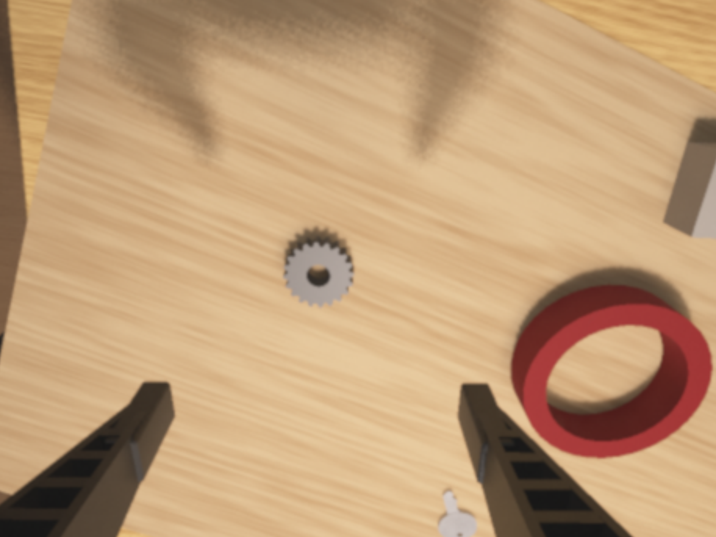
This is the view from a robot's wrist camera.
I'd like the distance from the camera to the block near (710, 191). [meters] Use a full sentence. The distance from the camera to the block near (710, 191) is 0.231m.
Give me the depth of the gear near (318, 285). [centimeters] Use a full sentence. The gear near (318, 285) appears at a camera distance of 26.2cm.
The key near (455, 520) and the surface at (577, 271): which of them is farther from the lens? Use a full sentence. Depth comparison of the key near (455, 520) and the surface at (577, 271): the farther is the key near (455, 520).
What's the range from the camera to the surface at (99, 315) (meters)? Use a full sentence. The surface at (99, 315) appears at a camera distance of 0.278m.
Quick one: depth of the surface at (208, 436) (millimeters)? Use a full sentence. The camera is separated from the surface at (208, 436) by 313mm.
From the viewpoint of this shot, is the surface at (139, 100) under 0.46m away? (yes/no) yes
